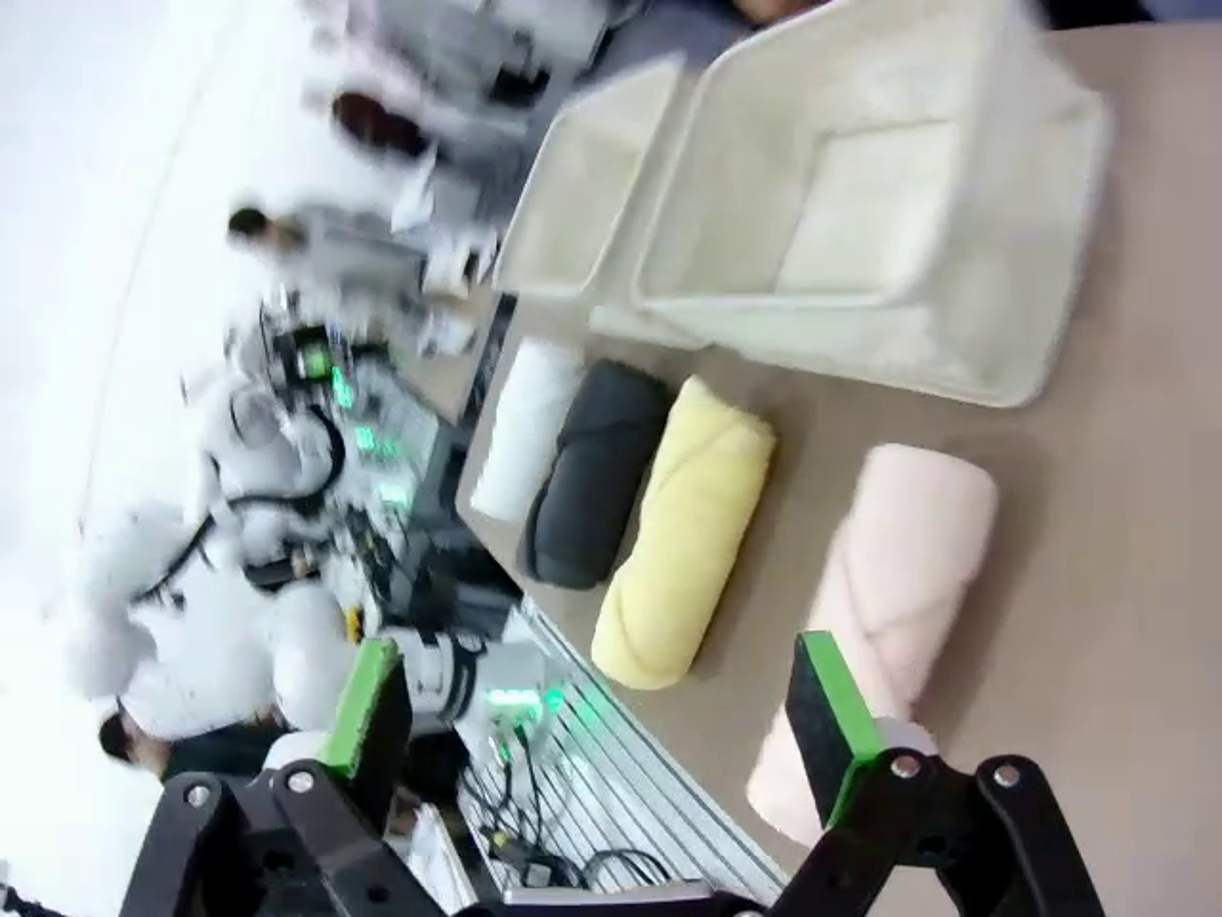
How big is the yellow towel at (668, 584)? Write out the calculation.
Real size: about 21.4 cm
Opposite edges: (633, 686), (731, 407)
Apparent size = sqrt((731 - 633)^2 + (686 - 407)^2) = 296 px
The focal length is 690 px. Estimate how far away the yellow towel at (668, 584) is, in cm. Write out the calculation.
Depth = focal length * real size / apparent size = 690 * 21.4 / 296 = 49.9 cm
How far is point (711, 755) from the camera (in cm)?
48.1
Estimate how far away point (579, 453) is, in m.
0.609
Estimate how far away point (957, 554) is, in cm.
30.9
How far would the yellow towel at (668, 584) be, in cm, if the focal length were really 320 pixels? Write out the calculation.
Depth = focal length * real size / apparent size = 320 * 21.4 / 296 = 23.1 cm
